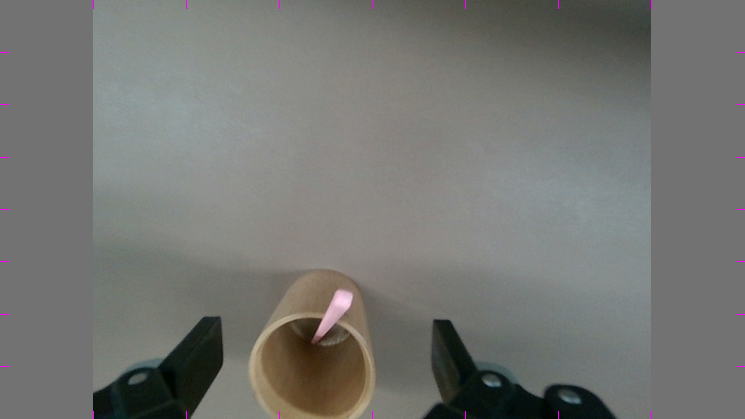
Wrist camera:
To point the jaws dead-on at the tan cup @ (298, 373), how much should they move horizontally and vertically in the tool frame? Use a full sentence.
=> For a straight-on approach to the tan cup @ (298, 373), shift the end effector 3.3 centimetres left and 9.5 centimetres down.
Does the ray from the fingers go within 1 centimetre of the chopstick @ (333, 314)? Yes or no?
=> no
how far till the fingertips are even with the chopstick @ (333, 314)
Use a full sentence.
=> Along the tool axis, the chopstick @ (333, 314) sits beyond the tool tip by 6.1 centimetres.
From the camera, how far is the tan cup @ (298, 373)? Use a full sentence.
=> From where the picture was taken, the tan cup @ (298, 373) is about 28.6 centimetres away.
